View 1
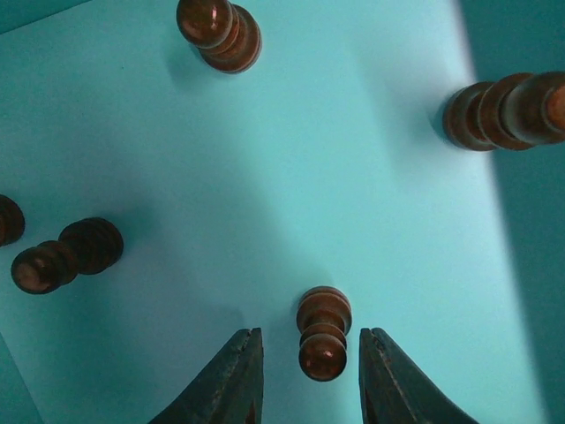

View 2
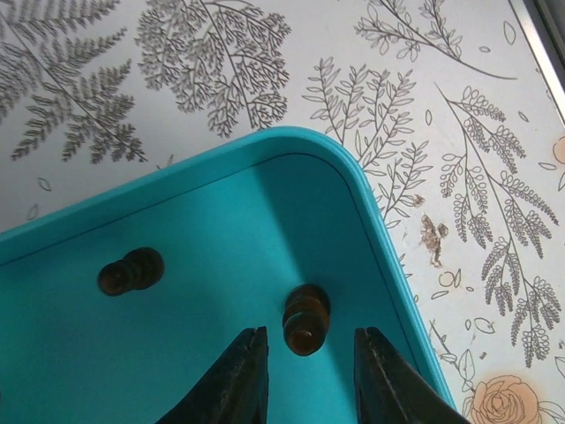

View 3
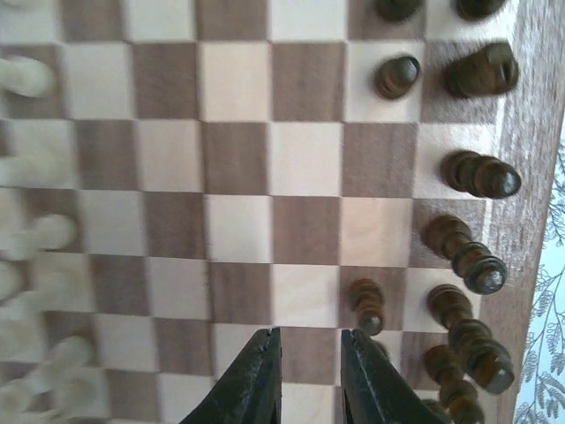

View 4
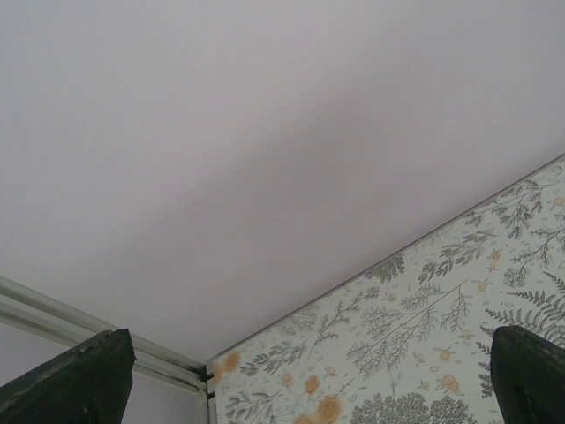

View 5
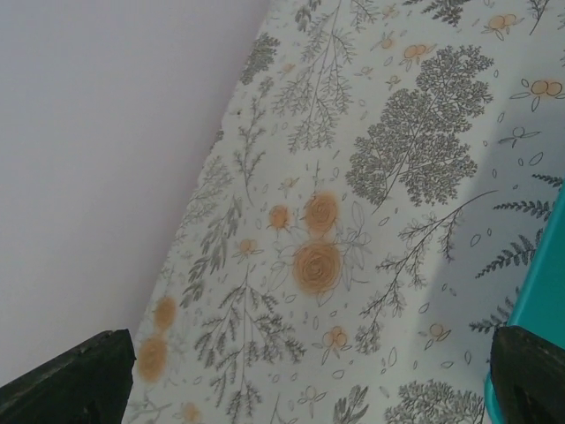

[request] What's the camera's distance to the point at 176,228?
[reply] Somewhere near 15.4 inches.
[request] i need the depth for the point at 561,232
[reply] 7.9 inches, roughly.
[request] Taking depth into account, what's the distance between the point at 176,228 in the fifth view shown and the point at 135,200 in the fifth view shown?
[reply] Around 2.2 inches, point to point.
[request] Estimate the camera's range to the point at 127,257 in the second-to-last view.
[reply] It's roughly 17.3 inches from the lens.
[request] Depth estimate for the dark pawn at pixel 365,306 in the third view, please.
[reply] Close to 6.0 inches.
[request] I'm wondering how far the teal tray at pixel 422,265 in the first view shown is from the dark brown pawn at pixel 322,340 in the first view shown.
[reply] 1.5 inches or so.
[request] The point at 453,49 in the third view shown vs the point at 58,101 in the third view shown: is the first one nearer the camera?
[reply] Yes.
